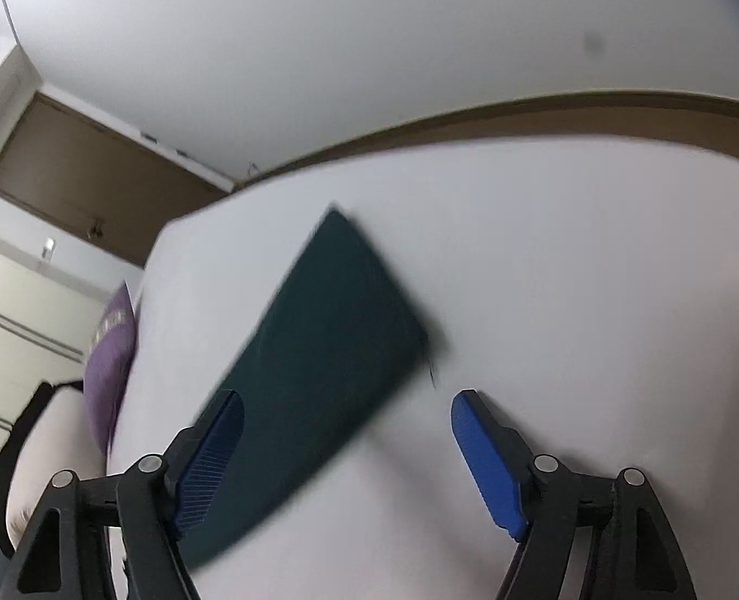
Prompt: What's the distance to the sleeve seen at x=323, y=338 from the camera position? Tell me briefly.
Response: Around 24.0 centimeters.

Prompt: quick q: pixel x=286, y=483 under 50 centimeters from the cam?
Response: yes

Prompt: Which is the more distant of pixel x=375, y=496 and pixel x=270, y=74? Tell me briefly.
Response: Pixel x=270, y=74.

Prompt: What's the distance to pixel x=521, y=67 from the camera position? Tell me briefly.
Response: 73.6 centimeters from the camera.

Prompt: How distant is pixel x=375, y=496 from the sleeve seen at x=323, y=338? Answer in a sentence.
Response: They're about 11.6 centimeters apart.

